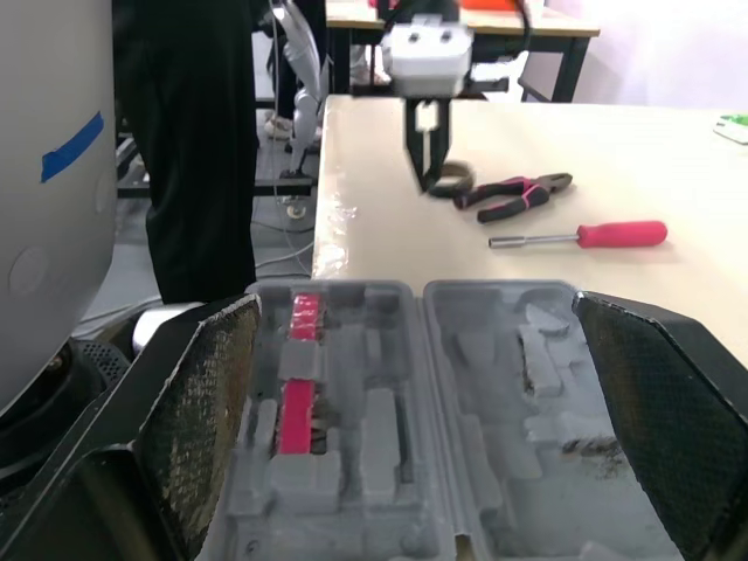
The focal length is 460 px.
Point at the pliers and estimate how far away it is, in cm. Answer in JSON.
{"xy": [533, 193], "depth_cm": 45.2}
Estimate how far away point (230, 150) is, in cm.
84.5
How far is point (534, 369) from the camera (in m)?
0.286
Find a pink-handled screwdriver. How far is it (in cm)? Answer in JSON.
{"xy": [614, 234], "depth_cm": 40.0}
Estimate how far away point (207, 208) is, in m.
0.869
